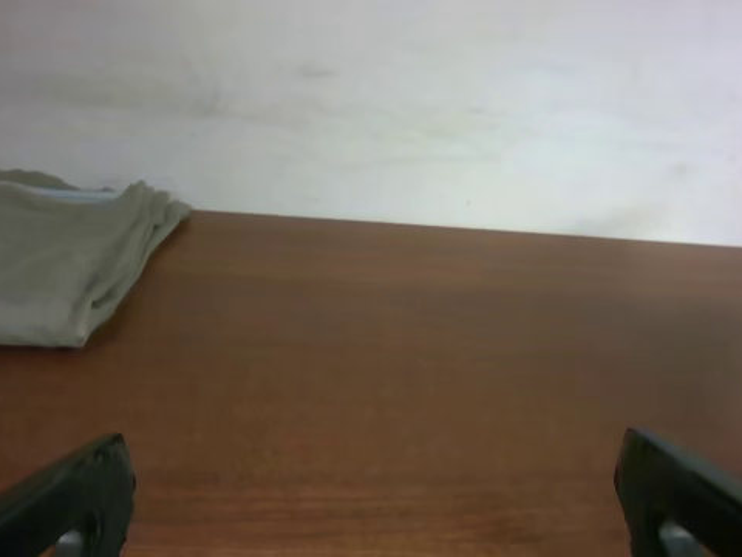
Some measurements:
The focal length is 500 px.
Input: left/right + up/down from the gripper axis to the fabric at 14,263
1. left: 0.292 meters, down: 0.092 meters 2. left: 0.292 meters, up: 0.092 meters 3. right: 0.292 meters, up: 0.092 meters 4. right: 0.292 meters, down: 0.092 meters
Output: 1. left: 0.292 meters, down: 0.092 meters
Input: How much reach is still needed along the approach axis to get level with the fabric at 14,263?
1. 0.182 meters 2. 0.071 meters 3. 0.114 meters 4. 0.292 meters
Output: 4. 0.292 meters
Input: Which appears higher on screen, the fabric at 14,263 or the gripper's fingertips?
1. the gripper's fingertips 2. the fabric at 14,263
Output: 2. the fabric at 14,263
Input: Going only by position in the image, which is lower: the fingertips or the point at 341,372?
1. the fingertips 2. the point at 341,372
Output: 1. the fingertips
